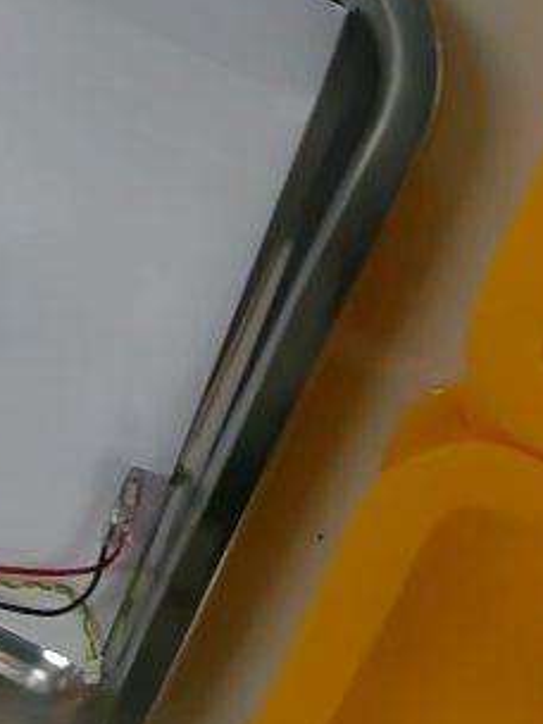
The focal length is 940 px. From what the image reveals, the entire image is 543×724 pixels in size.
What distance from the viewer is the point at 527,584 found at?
0.870 feet

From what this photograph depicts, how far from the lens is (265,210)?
250 mm

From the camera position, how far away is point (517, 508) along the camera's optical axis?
190 millimetres

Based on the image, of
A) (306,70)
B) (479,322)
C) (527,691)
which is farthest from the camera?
(527,691)

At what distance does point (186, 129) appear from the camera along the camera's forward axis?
247 mm

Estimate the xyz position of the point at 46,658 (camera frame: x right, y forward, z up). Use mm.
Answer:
(-70, 302, -93)

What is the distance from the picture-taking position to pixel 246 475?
9.45 inches

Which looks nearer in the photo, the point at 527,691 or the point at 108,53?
the point at 108,53

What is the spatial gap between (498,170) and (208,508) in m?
0.115

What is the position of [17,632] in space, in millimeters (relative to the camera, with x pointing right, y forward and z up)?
(-79, 303, -85)

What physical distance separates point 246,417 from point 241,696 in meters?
0.111

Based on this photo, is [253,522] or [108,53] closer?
[108,53]

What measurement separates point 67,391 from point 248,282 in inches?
2.49

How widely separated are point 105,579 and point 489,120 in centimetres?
17.5

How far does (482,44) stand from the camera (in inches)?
9.06

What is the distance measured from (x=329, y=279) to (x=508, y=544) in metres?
0.099

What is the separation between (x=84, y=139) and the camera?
0.253m

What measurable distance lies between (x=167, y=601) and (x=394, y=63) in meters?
0.150

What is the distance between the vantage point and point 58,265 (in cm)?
26.5

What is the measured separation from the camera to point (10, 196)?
0.262 m

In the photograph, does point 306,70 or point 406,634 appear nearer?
point 306,70

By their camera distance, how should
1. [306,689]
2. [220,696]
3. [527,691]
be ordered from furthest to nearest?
[220,696]
[527,691]
[306,689]

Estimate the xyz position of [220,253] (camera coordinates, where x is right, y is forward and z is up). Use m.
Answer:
(-0.013, 0.255, 0.029)
